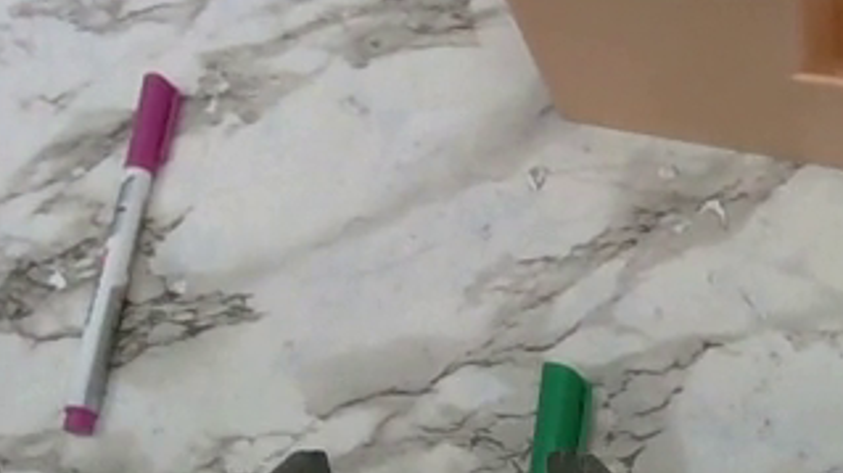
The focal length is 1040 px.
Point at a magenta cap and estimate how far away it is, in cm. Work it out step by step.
Pixel: (159, 101)
Edge pixels: (145, 171), (165, 80)
Apparent span = √((165 - 145)² + (171 - 80)²) = 93 px
True span ≈ 3.7 cm
Depth = focal length × true span / apparent span = 1040 × 3.7 / 93 = 41.4 cm
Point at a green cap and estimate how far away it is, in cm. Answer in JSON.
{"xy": [566, 395], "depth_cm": 29.0}
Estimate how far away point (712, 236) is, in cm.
30.6
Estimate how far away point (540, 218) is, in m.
0.327
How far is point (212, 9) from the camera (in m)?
0.413
